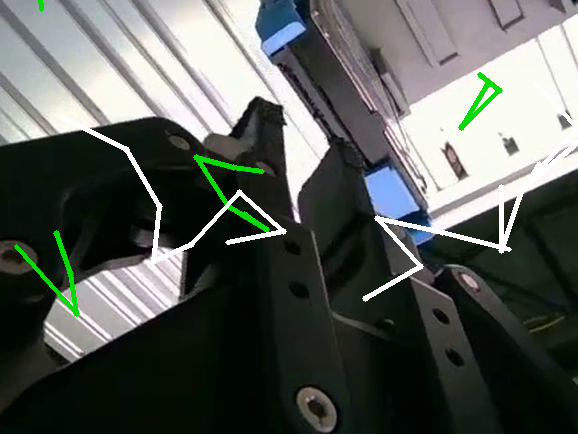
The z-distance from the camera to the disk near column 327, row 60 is 19.3 centimeters.
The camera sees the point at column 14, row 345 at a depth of 6.7 centimeters.
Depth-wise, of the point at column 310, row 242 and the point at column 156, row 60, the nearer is the point at column 310, row 242.
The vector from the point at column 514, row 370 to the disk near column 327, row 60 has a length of 12.8 centimeters.
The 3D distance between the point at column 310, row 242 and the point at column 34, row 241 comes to 4.5 centimeters.
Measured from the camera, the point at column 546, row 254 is 138.5 centimeters away.
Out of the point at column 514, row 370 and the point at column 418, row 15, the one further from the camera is the point at column 418, row 15.
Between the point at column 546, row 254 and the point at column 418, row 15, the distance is 123.3 centimeters.
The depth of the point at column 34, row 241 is 7.1 centimeters.
